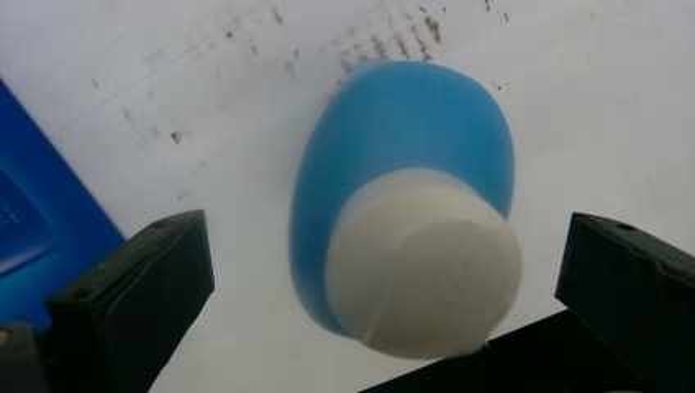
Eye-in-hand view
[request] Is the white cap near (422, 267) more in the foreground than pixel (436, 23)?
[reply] yes
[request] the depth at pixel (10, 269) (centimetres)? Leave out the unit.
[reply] 18.3
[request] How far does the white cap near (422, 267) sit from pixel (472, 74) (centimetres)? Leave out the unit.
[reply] 20.9
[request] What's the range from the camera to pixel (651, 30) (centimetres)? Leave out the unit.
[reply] 21.5
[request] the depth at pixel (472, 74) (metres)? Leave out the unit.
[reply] 0.225
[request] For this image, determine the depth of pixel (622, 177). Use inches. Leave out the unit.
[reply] 9.7
